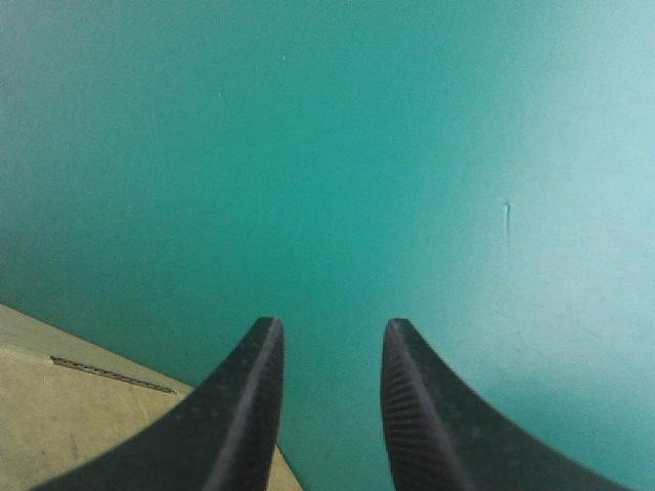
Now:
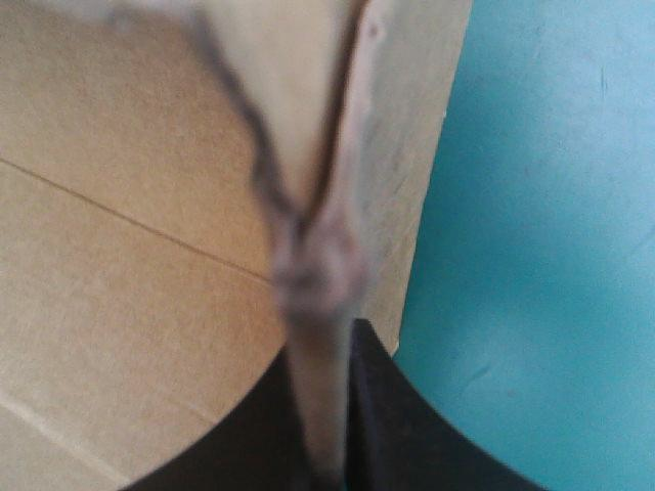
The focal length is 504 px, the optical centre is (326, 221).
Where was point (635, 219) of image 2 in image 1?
out of view
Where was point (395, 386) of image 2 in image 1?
on the gripper
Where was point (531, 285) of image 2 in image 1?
out of view
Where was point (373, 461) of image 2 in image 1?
on the gripper
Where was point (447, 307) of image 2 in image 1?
out of view
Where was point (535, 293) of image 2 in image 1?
out of view
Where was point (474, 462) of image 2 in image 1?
on the gripper
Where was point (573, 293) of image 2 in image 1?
out of view
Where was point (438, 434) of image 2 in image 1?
on the gripper
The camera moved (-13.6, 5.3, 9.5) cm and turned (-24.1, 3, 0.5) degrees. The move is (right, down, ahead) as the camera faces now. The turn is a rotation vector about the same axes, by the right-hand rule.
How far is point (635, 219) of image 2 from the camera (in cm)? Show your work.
In image 1: out of view, so can't triangulate
Estimated depth ≈ 17.9 cm
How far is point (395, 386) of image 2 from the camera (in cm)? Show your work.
In image 1: it moves with the camera, so can't triangulate
Estimated depth ≈ 8.8 cm
